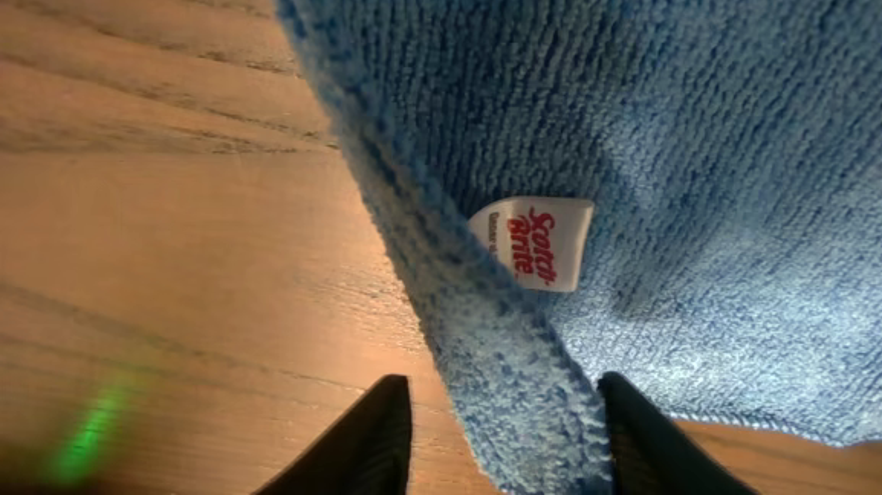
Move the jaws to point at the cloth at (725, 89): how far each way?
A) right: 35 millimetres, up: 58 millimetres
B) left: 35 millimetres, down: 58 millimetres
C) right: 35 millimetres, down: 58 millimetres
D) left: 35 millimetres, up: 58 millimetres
A) right: 35 millimetres, up: 58 millimetres
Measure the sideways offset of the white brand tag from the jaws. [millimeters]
Right: 8 millimetres.
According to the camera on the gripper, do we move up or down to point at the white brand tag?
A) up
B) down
A) up
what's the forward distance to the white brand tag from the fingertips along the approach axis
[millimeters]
8 millimetres.
